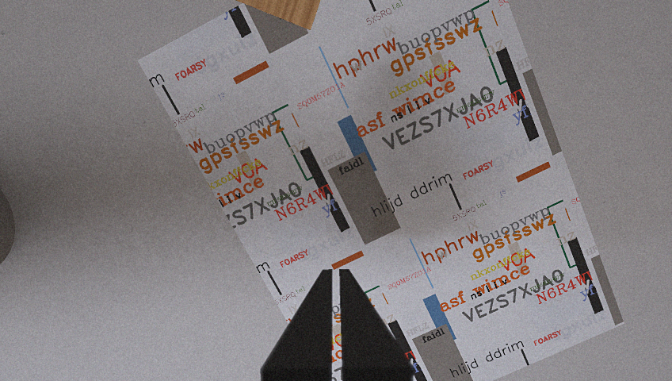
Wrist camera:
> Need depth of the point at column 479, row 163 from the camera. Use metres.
I'd estimate 0.186 m.
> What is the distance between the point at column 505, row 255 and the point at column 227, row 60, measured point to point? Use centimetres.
21.6 cm
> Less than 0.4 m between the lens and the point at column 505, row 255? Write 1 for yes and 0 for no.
1
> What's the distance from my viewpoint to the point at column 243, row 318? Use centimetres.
Roughly 20.1 cm from the viewpoint.
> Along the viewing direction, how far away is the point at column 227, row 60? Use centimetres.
About 17.4 cm.
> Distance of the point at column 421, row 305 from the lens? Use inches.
Maybe 7.9 in.
